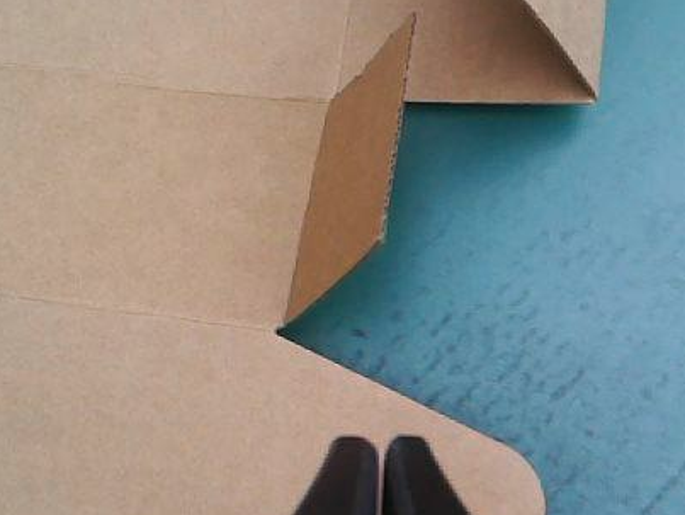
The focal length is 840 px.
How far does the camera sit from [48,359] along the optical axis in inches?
12.79

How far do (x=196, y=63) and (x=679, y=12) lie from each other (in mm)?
195

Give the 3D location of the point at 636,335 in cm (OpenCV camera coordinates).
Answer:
(10.7, 2.9, 30.3)

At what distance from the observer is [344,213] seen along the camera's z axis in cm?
28.0

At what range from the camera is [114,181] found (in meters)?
0.342

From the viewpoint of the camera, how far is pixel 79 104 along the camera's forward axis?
35.2 cm

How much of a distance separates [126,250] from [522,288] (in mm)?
154

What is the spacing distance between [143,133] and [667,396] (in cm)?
22.6

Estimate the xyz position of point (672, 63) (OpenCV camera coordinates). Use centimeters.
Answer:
(12.9, -7.6, 32.7)

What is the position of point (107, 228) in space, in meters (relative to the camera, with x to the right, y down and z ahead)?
(-0.093, -0.011, 0.337)

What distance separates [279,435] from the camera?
307 millimetres

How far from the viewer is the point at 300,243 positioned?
1.052 feet

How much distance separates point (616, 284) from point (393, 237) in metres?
0.085

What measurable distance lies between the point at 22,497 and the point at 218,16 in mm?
204

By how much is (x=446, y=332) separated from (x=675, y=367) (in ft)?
0.272

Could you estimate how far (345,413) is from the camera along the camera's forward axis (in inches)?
12.05

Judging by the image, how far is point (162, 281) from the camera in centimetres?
32.9

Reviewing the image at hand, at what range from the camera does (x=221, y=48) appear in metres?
0.351
